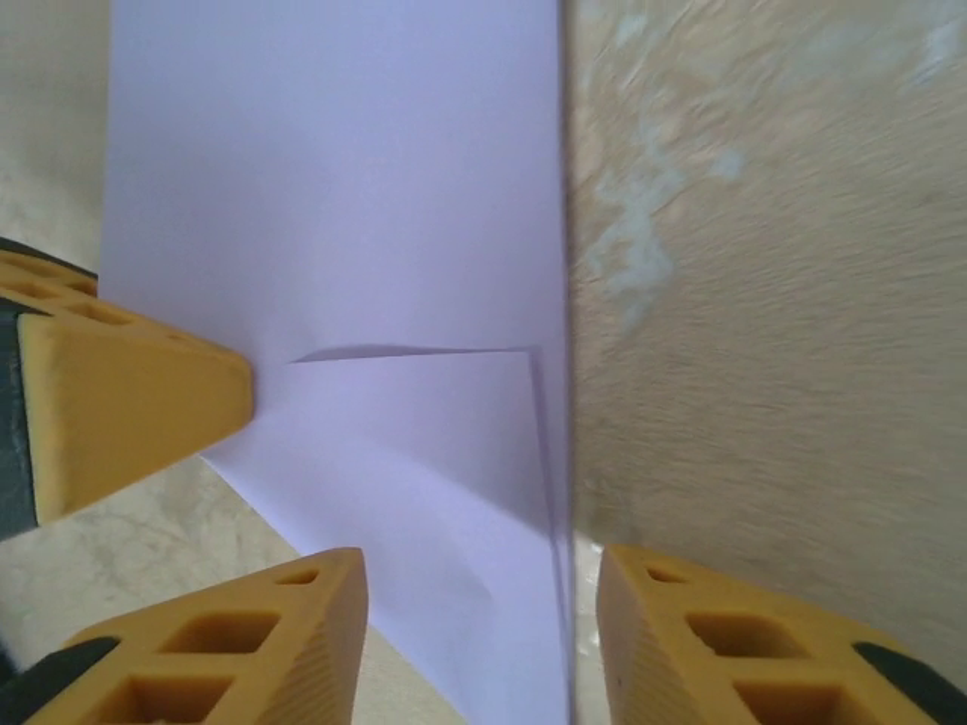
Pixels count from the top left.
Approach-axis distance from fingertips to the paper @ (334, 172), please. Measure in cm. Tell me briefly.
Roughly 5.7 cm.

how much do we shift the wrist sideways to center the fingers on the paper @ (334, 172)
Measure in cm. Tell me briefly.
Close to 3.1 cm left.

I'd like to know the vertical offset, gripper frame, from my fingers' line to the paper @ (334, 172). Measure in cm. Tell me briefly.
A correction of 5.2 cm up.

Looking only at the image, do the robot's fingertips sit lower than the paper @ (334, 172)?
Yes.

